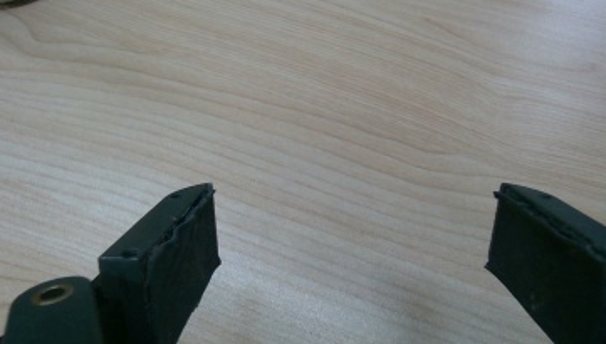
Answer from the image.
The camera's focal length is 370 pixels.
the spot at [475, 192] depth from viewpoint = 14.9 centimeters
the spot at [551, 26]/the spot at [69, 182] farther from lens = The spot at [551, 26]
the spot at [262, 158] distance from viewpoint = 16.0 centimeters
the spot at [311, 71] distance to camera = 19.0 centimeters
